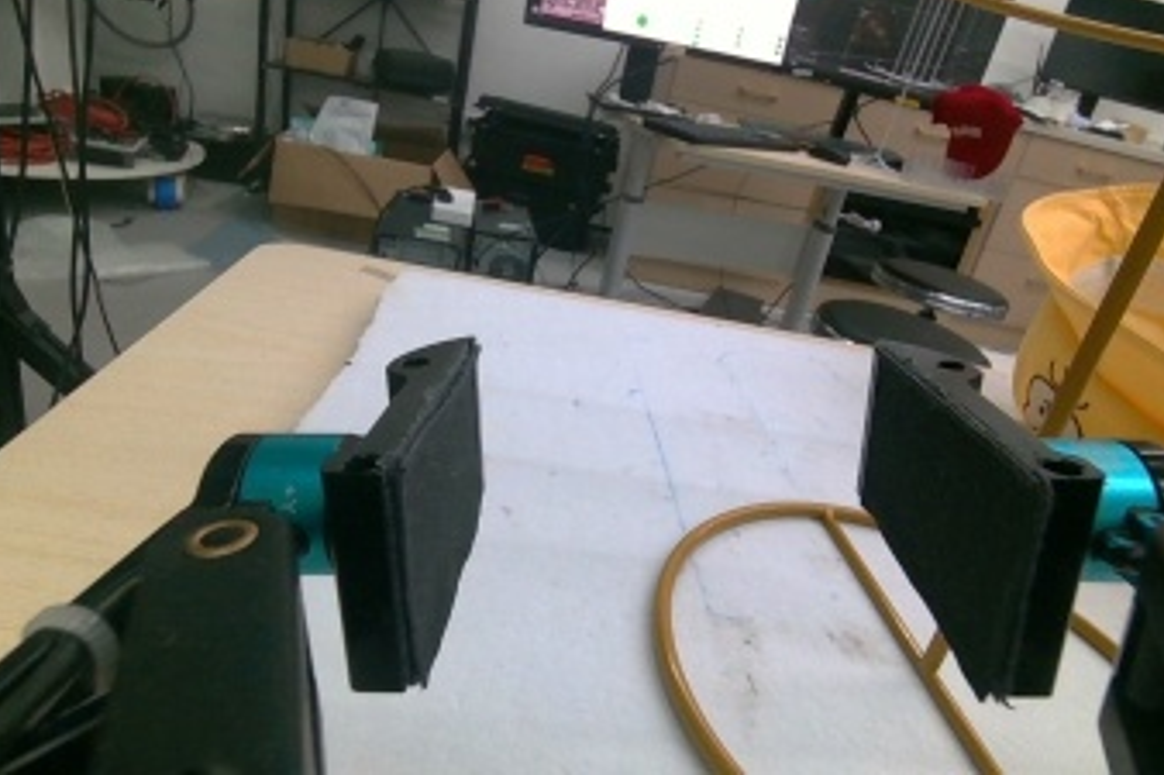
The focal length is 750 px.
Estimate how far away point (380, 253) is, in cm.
152.1
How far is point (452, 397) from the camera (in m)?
0.090
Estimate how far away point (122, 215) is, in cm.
232.5
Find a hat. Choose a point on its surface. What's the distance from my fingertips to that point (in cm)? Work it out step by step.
Where the fingertips would meet: at (667, 411), depth ≈ 11.4 cm
Hat: at (979, 115), depth ≈ 164.4 cm
Forward = object depth − fingertip depth = 164.4 − 11.4 = 153.0 cm
Right of the fingertips ≈ 82.2 cm
Down from the fingertips ≈ -55.3 cm
Distance = √(forward² + right² + down²) = √(153.0² + 82.2² + (-55.3)²) = 182.3 cm
